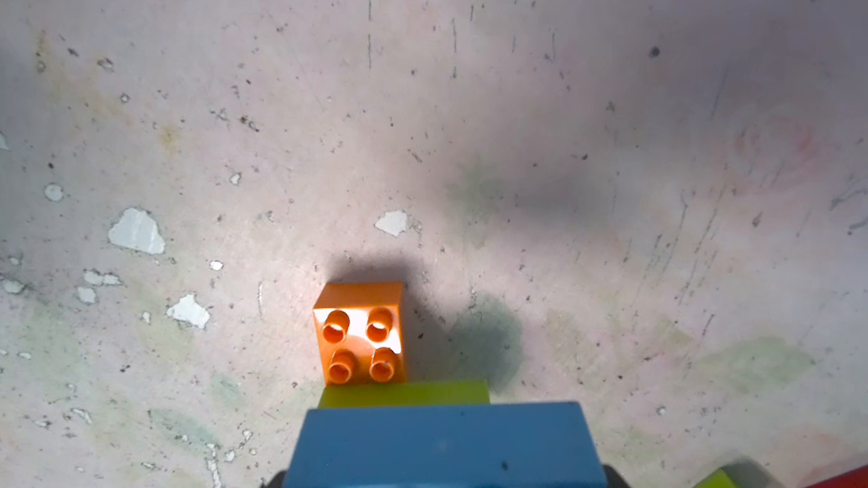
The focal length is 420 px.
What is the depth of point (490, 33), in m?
0.145
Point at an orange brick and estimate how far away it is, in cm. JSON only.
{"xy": [359, 310], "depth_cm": 14.3}
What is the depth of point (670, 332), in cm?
18.1
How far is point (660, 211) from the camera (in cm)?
16.4
